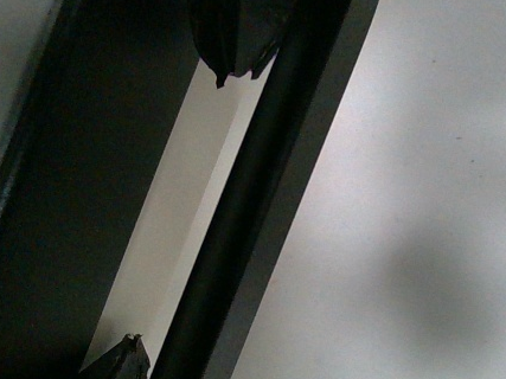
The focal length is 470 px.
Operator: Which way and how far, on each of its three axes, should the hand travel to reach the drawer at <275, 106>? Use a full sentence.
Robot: Seen from the gripper's frame, the fingertips reach the drawer at <275, 106> by moving 1.1 cm left, 4.9 cm up and 0.5 cm forward.
